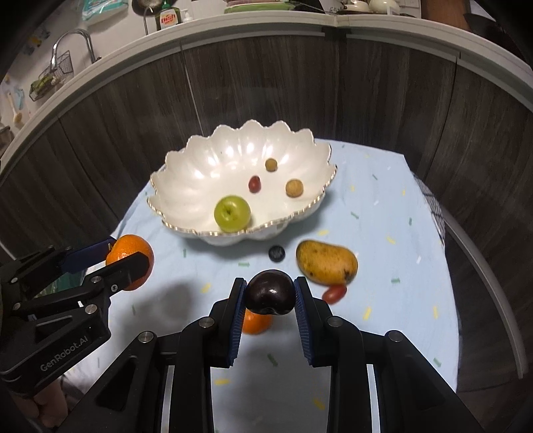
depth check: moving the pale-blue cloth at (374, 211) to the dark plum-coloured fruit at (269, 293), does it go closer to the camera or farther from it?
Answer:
Closer.
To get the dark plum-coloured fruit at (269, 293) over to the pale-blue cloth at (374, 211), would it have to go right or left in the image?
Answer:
Right.
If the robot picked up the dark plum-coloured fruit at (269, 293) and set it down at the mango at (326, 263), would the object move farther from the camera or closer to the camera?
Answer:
Farther.
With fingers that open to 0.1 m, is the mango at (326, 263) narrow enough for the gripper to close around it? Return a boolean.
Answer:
True
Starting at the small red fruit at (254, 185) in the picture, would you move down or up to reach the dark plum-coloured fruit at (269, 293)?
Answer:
Down.
